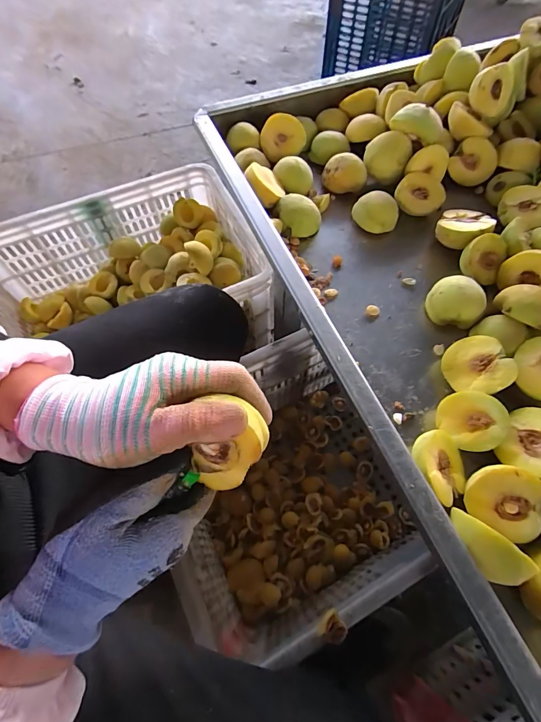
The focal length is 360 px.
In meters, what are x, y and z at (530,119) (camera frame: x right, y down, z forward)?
(0.396, -0.369, 0.545)

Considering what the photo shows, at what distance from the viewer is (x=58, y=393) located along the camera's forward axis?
226 mm

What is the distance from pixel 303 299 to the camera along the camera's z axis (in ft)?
1.207

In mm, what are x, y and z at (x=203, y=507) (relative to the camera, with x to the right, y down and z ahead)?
(-45, 99, 240)

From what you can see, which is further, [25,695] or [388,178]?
[388,178]

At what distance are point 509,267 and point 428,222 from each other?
130mm

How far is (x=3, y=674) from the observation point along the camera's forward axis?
0.188 metres

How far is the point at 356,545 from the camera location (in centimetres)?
63.1

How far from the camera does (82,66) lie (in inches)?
59.92

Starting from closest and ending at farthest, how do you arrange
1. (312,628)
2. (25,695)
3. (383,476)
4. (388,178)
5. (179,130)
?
(25,695), (312,628), (388,178), (383,476), (179,130)

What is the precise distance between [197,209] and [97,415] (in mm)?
668

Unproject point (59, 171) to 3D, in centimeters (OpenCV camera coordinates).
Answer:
(-68.5, -61.3, 115.8)

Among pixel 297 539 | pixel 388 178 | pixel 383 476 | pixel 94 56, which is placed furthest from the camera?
pixel 94 56

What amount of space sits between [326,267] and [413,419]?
0.216 metres

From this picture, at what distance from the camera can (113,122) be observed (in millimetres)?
1335

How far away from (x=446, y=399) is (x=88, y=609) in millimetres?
331

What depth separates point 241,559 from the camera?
0.626m

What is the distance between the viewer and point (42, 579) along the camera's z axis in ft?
0.652

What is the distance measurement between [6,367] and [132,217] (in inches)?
26.18

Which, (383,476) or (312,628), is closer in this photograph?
(312,628)

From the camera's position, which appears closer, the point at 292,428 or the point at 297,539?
the point at 297,539

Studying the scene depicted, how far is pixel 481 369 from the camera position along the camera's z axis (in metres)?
0.362

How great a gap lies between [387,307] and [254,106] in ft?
1.265
